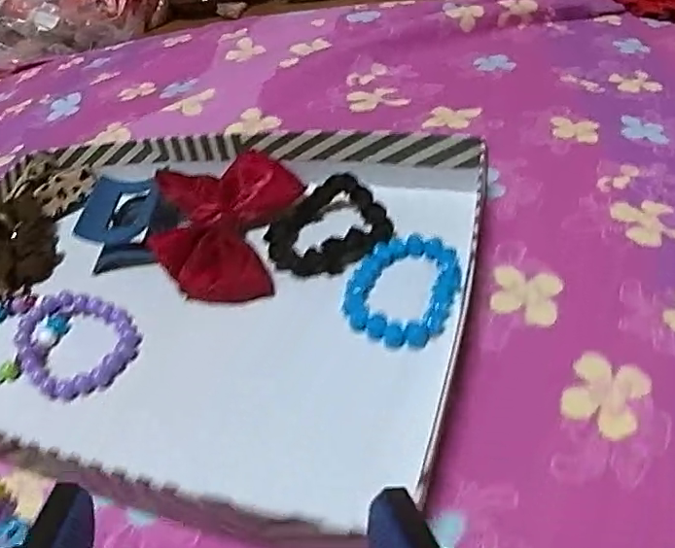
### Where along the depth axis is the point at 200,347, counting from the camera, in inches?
Approx. 10.6 inches

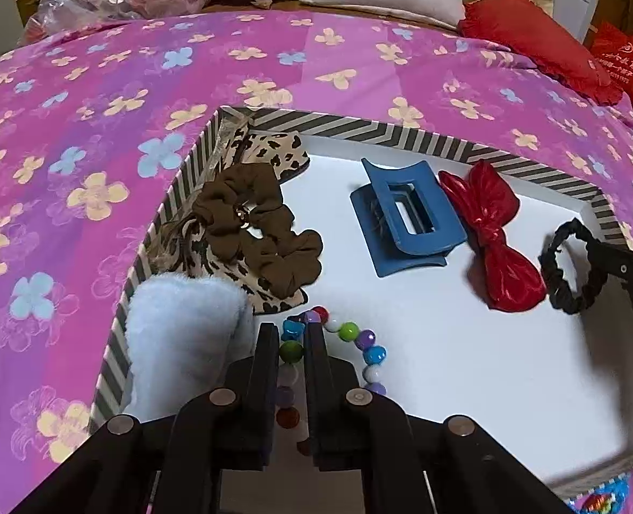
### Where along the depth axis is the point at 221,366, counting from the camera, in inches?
Approx. 4.7 inches

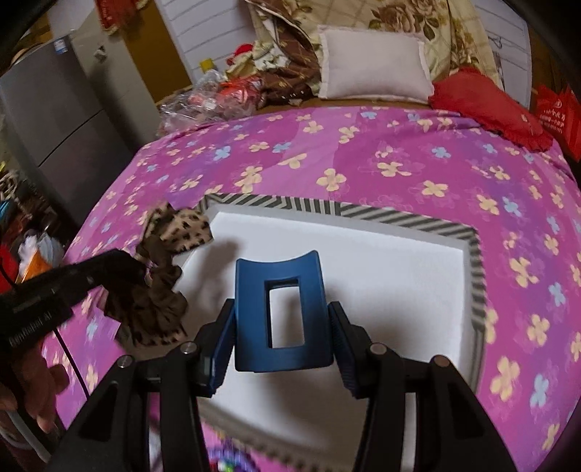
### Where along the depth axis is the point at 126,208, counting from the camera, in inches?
Approx. 17.6 inches

